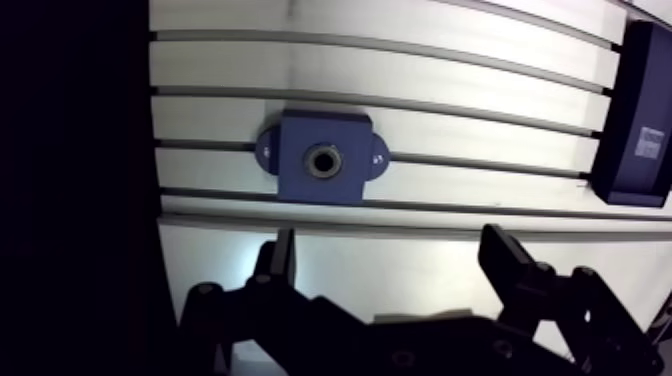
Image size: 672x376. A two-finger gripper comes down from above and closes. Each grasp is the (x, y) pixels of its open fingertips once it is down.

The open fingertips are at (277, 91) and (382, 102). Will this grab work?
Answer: No

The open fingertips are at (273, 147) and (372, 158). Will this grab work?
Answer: Yes

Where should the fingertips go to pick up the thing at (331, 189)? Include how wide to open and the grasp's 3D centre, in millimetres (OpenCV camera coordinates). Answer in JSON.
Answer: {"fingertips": [[272, 150], [374, 156]], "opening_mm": 90, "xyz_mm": [2, -34, 338]}

